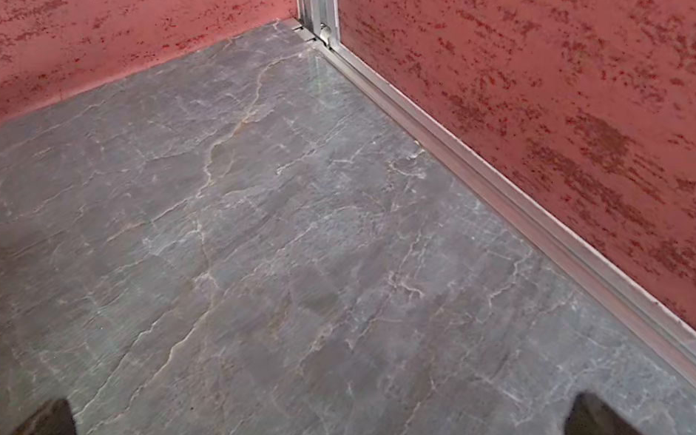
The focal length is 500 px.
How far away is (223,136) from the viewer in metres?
0.39

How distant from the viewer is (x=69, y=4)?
408 mm

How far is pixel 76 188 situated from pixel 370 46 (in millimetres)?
314

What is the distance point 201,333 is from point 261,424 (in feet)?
0.19

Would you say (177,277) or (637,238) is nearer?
(177,277)

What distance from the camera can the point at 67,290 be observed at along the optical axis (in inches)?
11.83

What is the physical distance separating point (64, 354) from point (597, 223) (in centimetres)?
33.8

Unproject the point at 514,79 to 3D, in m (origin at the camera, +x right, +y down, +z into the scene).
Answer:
(0.117, -0.095, 0.360)

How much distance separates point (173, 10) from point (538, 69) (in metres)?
0.34

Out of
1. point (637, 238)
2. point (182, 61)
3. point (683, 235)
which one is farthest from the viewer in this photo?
point (182, 61)

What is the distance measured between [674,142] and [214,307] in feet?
0.87

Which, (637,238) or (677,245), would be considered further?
(637,238)

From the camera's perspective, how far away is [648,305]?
11.10 inches

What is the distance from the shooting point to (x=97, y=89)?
0.43m

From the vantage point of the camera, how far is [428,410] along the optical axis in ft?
0.83

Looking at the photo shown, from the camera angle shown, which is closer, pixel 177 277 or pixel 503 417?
pixel 503 417

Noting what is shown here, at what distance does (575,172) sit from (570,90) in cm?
5.5

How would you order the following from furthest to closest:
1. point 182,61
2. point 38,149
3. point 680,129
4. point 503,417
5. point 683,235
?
point 182,61, point 38,149, point 683,235, point 680,129, point 503,417

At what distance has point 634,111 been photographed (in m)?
0.29

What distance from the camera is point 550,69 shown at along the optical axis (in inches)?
12.93

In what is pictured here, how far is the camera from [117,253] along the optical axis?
318 mm

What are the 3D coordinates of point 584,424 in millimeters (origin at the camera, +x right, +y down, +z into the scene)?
(41, 33, 97)

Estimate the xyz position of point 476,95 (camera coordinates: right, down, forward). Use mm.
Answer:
(102, -94, 404)
